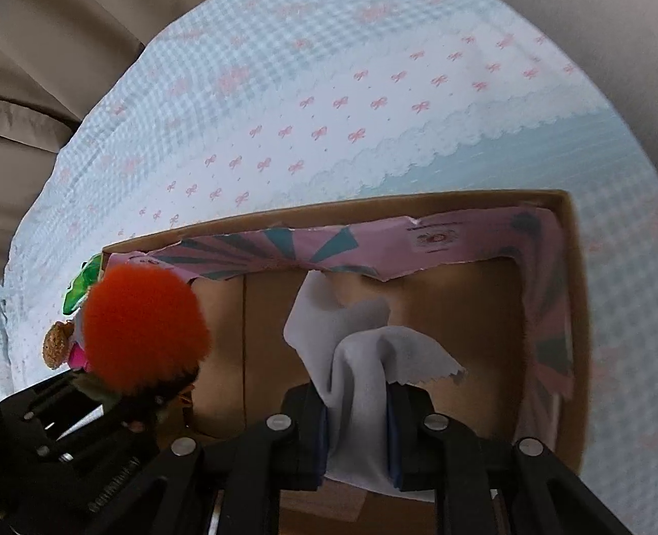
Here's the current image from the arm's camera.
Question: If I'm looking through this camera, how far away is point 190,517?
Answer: about 4.7 cm

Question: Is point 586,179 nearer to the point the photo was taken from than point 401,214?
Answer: no

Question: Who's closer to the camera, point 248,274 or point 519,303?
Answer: point 519,303

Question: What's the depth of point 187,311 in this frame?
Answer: about 14.0 cm

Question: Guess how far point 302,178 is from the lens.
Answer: about 28.5 cm

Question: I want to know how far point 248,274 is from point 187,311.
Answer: about 13.3 cm

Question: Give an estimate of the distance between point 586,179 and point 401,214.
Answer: about 19.2 cm

